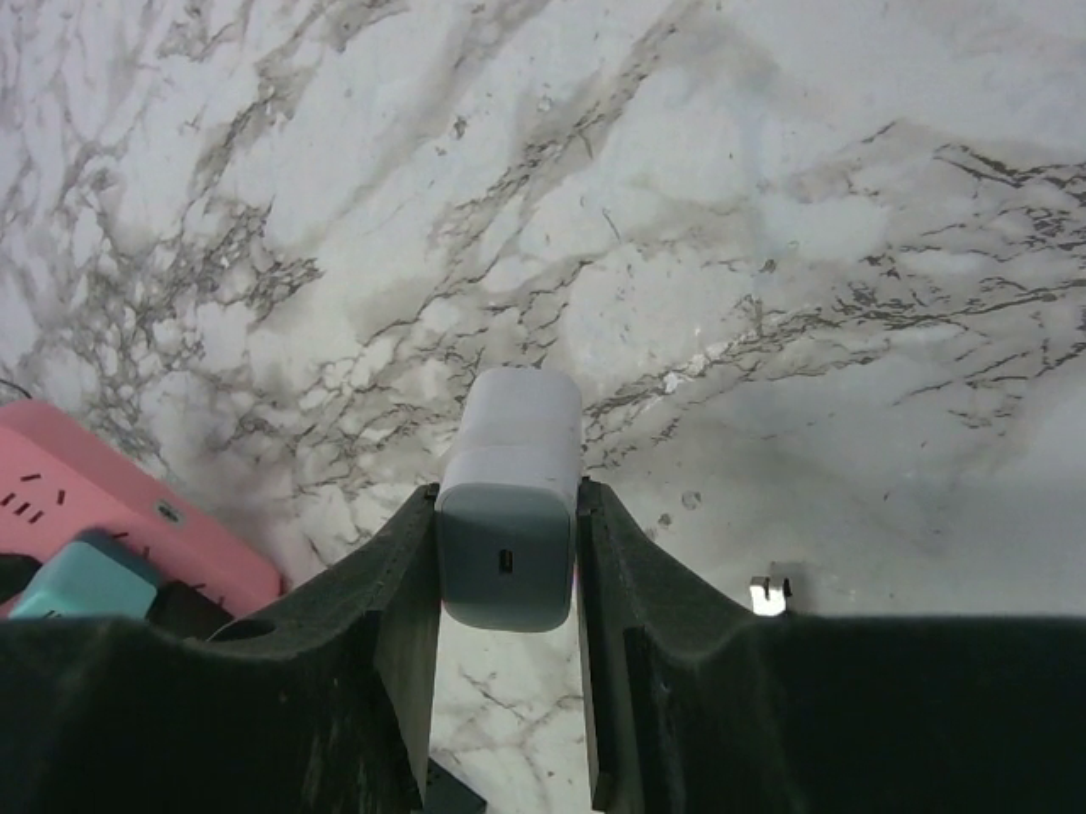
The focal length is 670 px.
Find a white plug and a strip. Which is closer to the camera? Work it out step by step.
White plug: at (508, 484), depth ≈ 12.1 cm
Strip: at (102, 492), depth ≈ 28.4 cm
Depths: 12.1 < 28.4
Answer: white plug
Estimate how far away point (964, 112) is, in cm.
16.0
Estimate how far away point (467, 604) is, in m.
0.134
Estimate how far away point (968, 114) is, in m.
0.160
